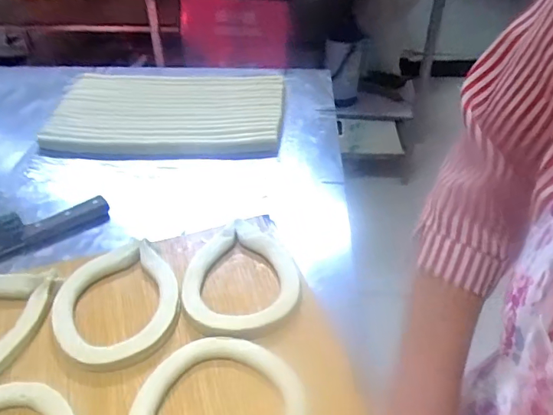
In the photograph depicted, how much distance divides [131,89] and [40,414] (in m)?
0.703

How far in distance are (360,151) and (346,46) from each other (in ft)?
1.612

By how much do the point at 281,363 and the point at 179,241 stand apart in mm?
241

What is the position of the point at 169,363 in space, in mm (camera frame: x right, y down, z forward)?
(-110, 161, 508)

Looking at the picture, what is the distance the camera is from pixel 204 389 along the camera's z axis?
504mm

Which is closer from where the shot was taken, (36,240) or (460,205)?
(460,205)

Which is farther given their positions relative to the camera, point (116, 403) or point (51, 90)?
point (51, 90)

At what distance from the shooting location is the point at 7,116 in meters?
0.969

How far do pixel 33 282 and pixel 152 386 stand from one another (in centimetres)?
21.8

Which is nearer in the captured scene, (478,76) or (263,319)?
(478,76)

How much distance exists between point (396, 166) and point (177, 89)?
1.394 m

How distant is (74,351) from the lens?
0.517 m

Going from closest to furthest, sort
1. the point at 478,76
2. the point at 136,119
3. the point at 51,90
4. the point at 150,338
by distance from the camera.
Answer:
1. the point at 478,76
2. the point at 150,338
3. the point at 136,119
4. the point at 51,90

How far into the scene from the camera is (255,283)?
0.622 m

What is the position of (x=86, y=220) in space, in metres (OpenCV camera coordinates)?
(-0.273, 0.019, 0.705)

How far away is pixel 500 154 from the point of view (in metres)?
0.347

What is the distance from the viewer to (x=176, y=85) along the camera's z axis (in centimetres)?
104.3

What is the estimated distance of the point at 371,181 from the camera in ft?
7.261

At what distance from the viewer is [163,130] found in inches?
34.26

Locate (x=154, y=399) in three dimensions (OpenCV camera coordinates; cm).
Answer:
(-12.0, 18.9, 48.3)

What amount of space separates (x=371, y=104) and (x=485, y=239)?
6.911 feet

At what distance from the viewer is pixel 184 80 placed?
105.2 cm

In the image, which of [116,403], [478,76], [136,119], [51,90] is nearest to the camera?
[478,76]
